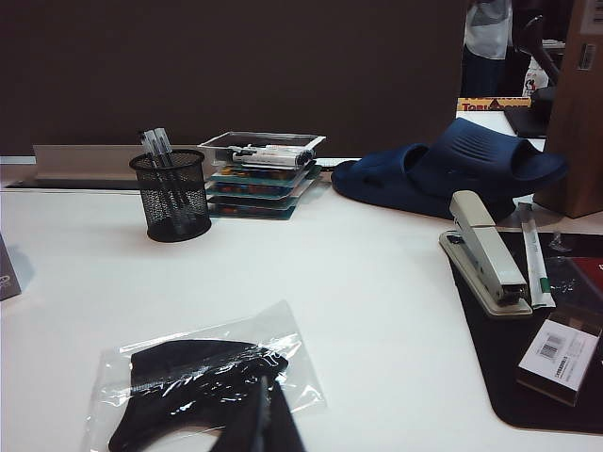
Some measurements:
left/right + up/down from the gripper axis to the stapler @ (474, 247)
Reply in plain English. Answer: The in-plane displacement from the gripper axis to the stapler @ (474, 247) amounts to 6.6 in to the right and 6.2 in down.
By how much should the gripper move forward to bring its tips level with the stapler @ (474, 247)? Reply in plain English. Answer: Measured along the approach axis, the fingertips are short of the stapler @ (474, 247) by 11.5 in.
